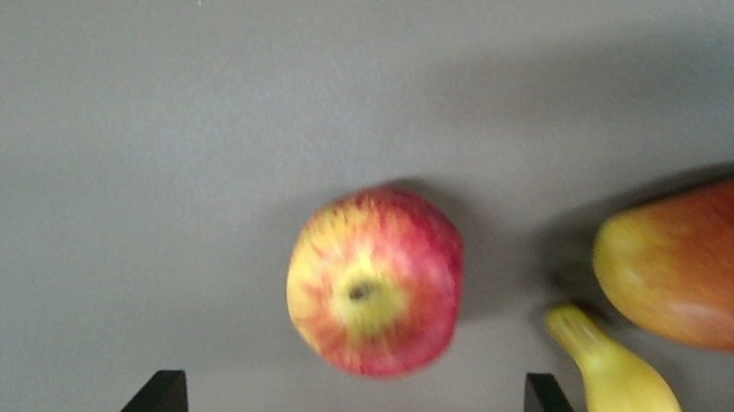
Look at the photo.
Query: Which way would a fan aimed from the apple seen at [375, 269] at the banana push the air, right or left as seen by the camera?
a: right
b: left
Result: a
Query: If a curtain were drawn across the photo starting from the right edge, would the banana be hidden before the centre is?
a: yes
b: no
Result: a
